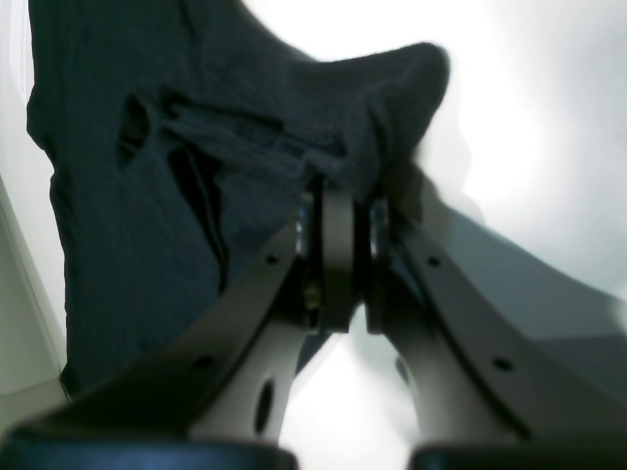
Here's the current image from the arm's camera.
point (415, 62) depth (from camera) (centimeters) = 10.0
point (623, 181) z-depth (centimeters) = 7.5
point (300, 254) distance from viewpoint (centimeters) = 9.0
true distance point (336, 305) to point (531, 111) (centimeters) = 7.2
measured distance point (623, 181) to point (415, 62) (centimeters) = 6.1
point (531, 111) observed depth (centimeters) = 8.6
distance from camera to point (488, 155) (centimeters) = 9.6
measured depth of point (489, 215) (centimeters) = 9.8
